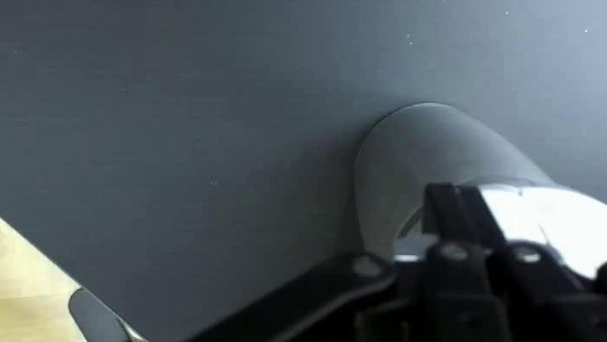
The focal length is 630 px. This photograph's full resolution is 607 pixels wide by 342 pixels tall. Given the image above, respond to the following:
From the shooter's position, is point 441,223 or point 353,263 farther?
point 441,223

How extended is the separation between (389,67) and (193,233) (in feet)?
0.560

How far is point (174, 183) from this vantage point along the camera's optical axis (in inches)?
16.74

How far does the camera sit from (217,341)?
10.0 cm

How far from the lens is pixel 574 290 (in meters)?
0.110

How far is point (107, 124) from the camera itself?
0.420 metres

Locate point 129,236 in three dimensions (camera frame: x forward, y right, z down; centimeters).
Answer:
(43.5, -11.7, 4.4)

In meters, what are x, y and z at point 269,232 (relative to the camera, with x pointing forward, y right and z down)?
(0.429, -0.022, 0.041)

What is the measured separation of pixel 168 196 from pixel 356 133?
0.434 feet

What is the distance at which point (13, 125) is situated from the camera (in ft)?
1.389

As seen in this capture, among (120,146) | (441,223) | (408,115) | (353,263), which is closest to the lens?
(353,263)

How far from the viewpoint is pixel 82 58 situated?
16.21 inches

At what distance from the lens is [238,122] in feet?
1.359

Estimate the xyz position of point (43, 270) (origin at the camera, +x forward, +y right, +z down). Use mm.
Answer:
(1241, -494, 190)

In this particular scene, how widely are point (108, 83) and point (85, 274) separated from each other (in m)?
0.133

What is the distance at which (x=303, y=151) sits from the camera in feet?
1.363

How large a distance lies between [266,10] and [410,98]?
0.352ft

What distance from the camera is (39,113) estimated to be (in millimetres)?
421

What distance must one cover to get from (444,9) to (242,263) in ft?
0.704

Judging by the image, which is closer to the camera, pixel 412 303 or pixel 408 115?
pixel 412 303

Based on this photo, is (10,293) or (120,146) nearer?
(120,146)

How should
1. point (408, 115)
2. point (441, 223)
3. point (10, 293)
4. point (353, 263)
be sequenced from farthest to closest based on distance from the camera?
point (10, 293) > point (408, 115) > point (441, 223) > point (353, 263)
